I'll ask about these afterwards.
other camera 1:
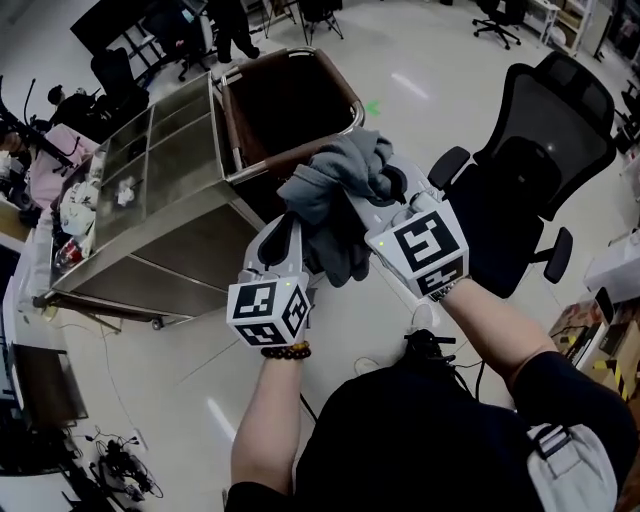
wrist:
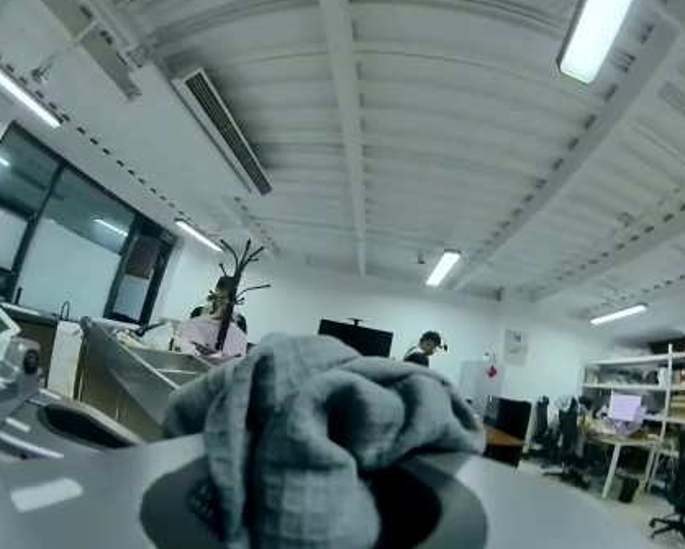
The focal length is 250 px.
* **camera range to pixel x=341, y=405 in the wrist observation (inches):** 2.8
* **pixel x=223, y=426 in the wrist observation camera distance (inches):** 2.5
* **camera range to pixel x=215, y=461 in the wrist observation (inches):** 2.4
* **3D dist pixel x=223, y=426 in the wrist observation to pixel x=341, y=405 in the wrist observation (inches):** 1.5
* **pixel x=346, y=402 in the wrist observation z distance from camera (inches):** 2.8
